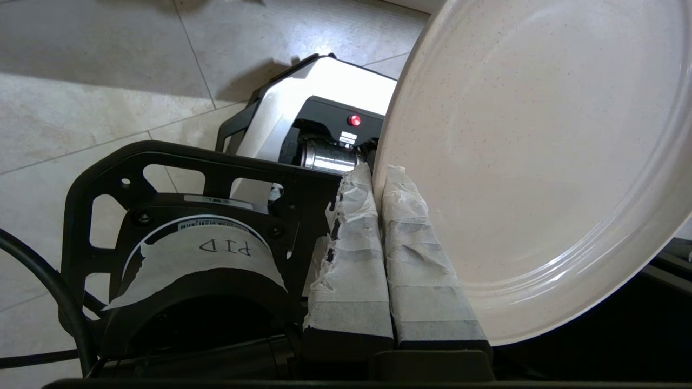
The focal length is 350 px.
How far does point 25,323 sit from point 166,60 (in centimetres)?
85.9

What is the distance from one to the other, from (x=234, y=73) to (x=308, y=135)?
11.54 inches

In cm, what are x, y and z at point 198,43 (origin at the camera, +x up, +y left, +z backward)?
(40.3, 38.5, -89.3)

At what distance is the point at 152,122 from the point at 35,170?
11.59 inches

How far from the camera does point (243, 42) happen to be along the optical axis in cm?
93.4

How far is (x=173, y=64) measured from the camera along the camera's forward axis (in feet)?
2.908

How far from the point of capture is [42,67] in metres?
0.783

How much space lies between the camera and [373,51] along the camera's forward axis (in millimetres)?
1064

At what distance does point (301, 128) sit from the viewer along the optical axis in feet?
2.813

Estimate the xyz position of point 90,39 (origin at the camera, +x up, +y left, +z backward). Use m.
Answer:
(0.371, 0.599, -0.800)

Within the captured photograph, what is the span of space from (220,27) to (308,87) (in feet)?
1.097

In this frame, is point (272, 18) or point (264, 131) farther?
point (272, 18)

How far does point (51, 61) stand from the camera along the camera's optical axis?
2.574 feet

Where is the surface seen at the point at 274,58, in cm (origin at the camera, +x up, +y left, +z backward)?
(39.6, 20.6, -97.8)

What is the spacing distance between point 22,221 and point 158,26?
0.610 meters

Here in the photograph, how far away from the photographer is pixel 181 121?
94.0 cm

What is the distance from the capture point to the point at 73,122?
2.763ft

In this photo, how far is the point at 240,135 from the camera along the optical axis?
801mm

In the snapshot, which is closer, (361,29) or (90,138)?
(90,138)

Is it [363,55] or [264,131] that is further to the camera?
[363,55]

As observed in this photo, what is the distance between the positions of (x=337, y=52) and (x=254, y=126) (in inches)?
16.26
